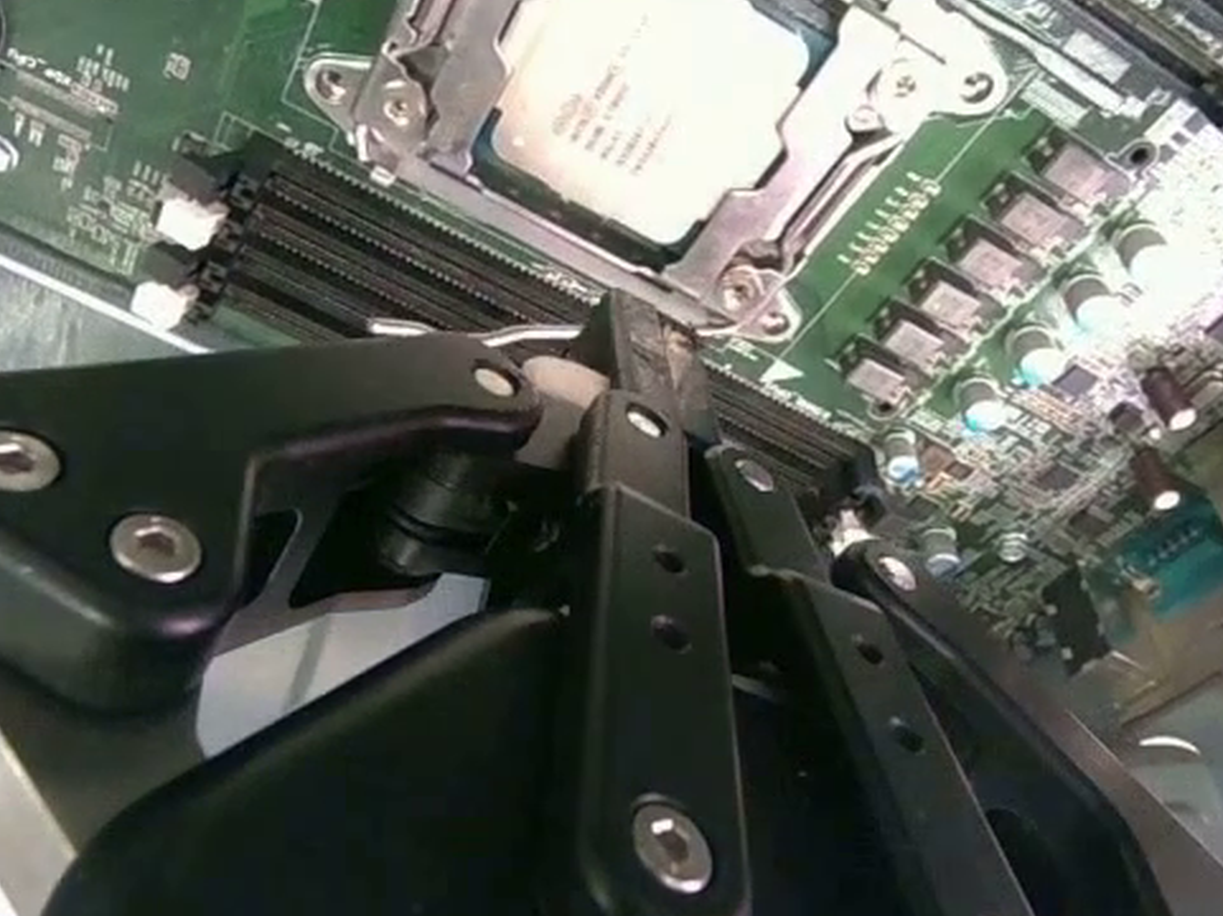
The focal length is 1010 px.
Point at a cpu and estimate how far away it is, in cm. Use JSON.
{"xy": [669, 85], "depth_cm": 16.5}
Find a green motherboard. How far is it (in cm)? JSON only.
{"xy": [39, 29], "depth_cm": 17.7}
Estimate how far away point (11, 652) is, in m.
0.067
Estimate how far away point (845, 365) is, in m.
0.203
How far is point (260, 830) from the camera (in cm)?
6.0
